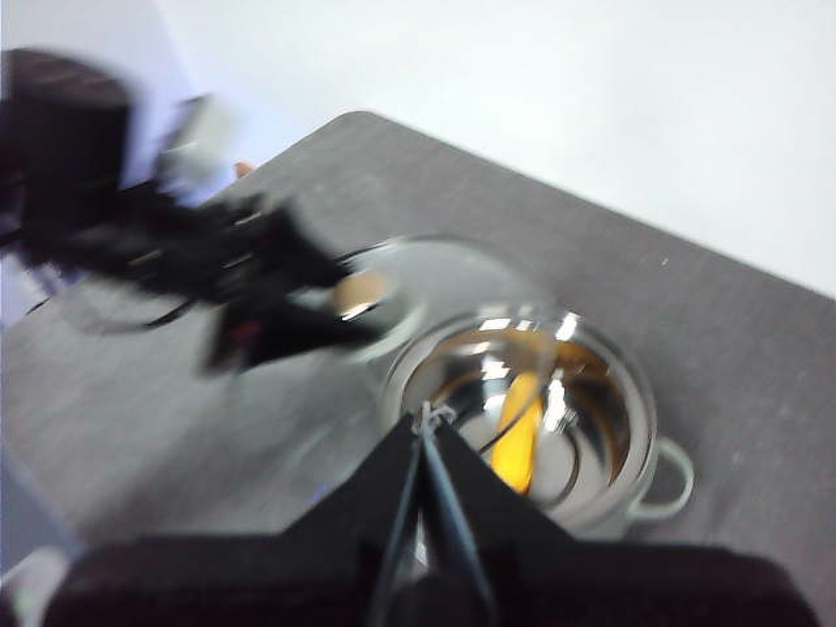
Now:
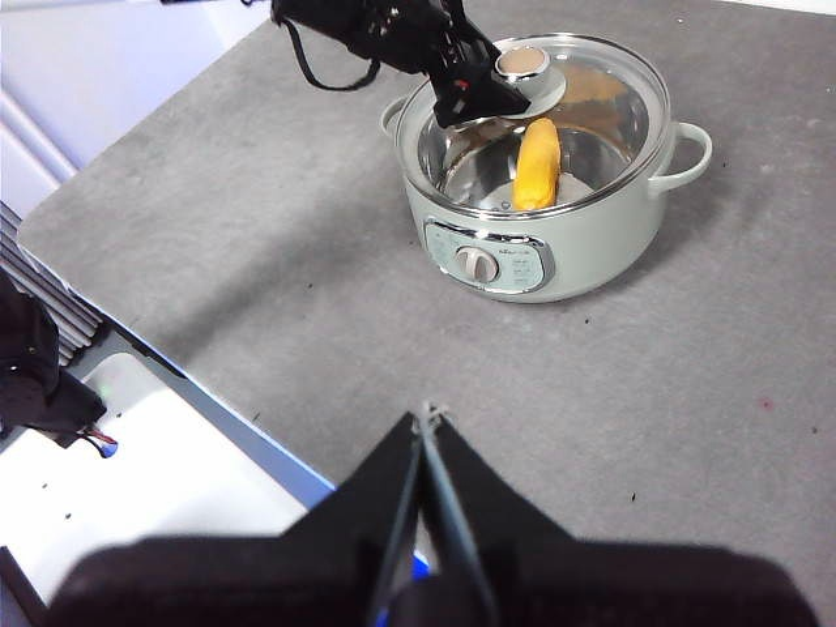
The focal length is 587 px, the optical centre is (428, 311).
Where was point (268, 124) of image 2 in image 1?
hidden
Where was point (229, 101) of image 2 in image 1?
hidden
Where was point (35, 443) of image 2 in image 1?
out of view
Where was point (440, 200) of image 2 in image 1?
hidden
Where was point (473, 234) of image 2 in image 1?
hidden
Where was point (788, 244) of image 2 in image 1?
hidden
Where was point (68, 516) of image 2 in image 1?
out of view
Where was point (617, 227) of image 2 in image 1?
hidden
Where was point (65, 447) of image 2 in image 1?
out of view
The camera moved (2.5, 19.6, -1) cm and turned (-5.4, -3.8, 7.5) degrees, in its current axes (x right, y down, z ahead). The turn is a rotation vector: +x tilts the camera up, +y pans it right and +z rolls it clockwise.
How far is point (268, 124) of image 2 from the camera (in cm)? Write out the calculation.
Match in image 1: hidden, so can't triangulate
Depth by eye ~ 84.2 cm
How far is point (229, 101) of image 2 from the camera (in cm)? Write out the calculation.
Match in image 1: hidden, so can't triangulate
Depth by eye ~ 89.8 cm
